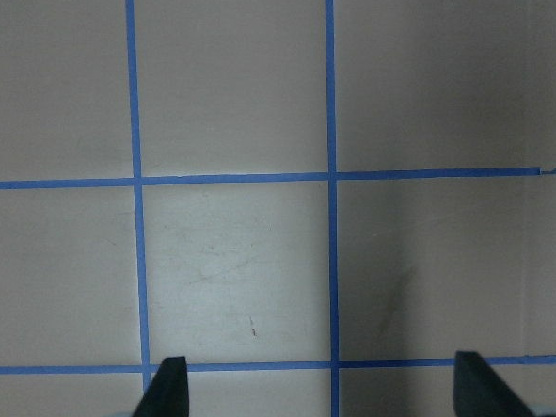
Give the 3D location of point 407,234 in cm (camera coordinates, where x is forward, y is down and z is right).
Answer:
(53.9, 3.3, 16.1)

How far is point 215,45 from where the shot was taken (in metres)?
0.53

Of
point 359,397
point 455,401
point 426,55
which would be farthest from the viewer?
point 359,397

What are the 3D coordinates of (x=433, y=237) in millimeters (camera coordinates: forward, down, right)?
(539, 36, 193)

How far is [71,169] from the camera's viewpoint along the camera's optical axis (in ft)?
1.77

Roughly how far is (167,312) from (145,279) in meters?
0.05

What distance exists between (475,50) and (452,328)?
0.34 m

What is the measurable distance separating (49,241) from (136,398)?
228mm

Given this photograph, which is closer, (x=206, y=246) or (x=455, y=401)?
(x=455, y=401)

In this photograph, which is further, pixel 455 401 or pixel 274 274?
pixel 274 274

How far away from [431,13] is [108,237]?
1.568 feet

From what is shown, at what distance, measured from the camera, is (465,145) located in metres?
0.53

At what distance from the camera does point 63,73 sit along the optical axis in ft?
1.74

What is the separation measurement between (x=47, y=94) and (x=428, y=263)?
51.2 centimetres

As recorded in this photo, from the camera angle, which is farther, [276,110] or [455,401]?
[276,110]

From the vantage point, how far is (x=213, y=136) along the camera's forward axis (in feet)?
1.75

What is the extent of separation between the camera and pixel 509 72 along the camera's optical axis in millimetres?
523

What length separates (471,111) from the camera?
20.75 inches

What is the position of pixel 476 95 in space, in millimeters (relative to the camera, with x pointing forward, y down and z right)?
(525, -137, 241)

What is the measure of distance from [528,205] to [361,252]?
0.21m

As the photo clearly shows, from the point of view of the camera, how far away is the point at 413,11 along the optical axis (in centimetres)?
51.9

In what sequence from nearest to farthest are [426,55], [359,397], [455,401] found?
[455,401]
[426,55]
[359,397]

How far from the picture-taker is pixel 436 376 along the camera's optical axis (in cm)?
55.3
